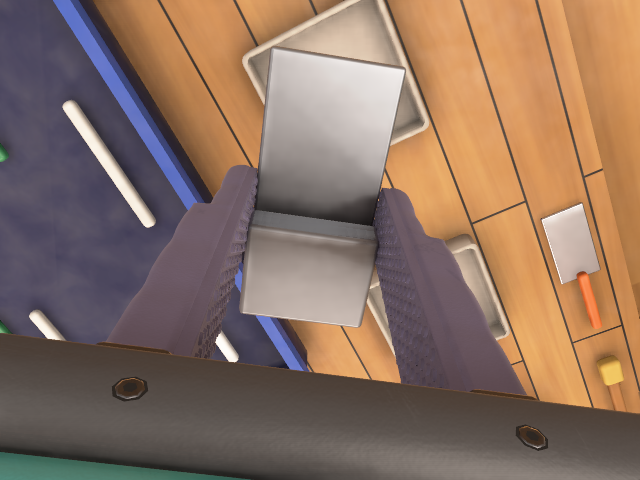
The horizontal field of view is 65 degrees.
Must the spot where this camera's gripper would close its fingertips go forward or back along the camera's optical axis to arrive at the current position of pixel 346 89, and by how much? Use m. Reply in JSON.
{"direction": "back", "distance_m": 0.023}

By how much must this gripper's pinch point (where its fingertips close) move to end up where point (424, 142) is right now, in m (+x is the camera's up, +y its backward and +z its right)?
(0.082, -0.290, 0.105)

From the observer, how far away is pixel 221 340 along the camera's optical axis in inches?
22.70

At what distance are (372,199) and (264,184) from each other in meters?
0.044

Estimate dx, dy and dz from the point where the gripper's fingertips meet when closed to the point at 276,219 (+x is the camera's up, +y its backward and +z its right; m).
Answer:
(-0.007, 0.017, -0.015)

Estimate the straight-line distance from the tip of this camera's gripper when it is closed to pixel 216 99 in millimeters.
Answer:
312

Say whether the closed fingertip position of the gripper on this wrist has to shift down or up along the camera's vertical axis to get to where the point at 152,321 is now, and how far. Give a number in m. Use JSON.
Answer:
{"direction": "down", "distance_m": 0.031}

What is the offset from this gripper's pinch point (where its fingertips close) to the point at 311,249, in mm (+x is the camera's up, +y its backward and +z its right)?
(-18, 20, -1)

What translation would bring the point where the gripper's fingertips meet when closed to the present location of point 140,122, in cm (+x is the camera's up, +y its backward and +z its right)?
(8.5, -22.0, -15.1)

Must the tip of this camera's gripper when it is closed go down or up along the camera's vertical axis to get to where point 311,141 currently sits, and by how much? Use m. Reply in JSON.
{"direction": "up", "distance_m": 0.023}

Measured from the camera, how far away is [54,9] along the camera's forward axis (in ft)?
1.434

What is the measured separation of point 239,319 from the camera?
578 mm

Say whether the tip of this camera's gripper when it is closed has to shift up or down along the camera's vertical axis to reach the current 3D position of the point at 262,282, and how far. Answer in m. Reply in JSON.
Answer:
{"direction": "down", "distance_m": 0.031}

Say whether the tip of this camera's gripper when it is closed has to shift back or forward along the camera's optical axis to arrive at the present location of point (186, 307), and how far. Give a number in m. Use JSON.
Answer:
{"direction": "back", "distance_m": 0.101}

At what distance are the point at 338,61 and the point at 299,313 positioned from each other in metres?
0.097

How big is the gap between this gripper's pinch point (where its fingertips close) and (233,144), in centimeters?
31.2

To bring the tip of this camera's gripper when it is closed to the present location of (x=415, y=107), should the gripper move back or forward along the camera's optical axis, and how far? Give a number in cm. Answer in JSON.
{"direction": "forward", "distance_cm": 26.8}

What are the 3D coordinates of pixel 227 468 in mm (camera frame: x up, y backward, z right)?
(-28, -62, -11)

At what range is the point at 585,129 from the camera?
49.3cm

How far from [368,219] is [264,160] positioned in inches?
1.92
